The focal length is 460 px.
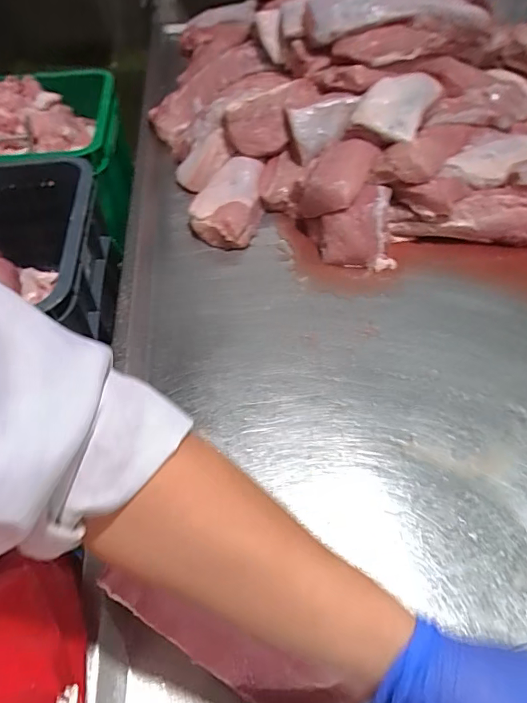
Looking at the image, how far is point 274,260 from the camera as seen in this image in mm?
863

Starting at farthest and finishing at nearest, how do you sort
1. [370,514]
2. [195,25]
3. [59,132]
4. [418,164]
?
1. [195,25]
2. [59,132]
3. [418,164]
4. [370,514]

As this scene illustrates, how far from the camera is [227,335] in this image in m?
0.722

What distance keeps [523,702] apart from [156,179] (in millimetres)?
1041

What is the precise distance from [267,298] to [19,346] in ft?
1.882

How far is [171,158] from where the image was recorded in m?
1.078

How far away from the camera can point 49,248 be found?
0.827m

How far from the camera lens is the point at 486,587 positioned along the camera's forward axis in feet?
1.595

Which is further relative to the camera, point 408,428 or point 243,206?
point 243,206

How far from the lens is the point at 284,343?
714 millimetres

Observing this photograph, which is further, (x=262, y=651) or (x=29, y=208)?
(x=29, y=208)

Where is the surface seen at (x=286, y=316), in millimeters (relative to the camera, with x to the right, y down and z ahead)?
(37, -57, 761)

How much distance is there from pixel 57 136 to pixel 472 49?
898 millimetres

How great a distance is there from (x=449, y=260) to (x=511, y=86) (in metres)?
0.457

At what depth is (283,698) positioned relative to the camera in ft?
1.278

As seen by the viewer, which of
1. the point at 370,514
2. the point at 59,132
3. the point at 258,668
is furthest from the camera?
the point at 59,132

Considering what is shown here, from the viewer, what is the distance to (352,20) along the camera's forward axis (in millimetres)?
890

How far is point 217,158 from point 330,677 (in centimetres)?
91.8

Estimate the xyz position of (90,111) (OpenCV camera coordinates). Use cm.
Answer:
(-36.5, -50.6, 97.1)

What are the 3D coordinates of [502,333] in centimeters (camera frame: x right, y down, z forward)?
(38.1, -2.9, 73.3)

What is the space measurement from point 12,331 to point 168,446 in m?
0.103

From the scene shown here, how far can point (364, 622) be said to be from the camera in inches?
9.87

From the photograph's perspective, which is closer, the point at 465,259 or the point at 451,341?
the point at 451,341
